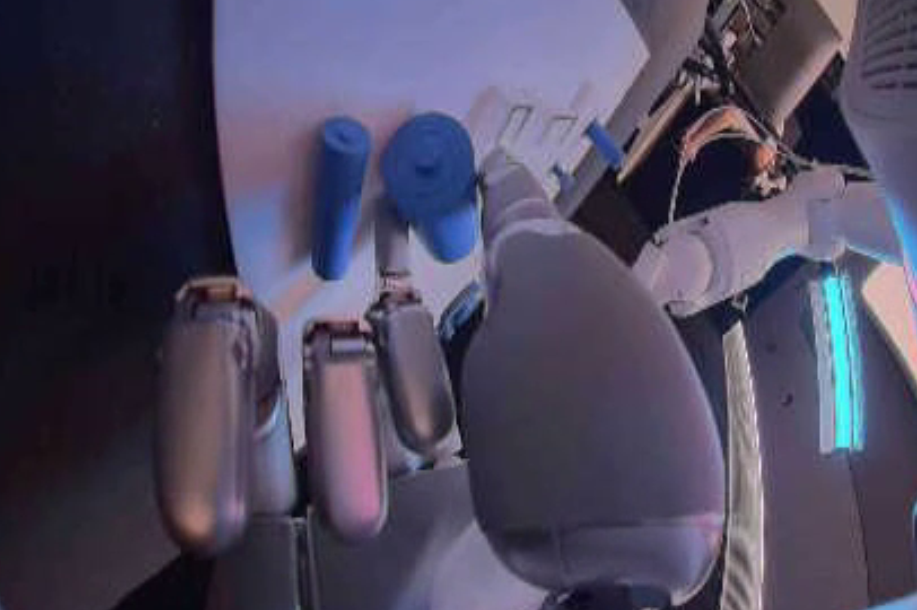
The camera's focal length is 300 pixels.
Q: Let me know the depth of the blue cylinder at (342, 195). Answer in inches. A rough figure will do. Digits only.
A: 3
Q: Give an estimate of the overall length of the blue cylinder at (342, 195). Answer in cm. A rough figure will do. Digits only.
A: 5
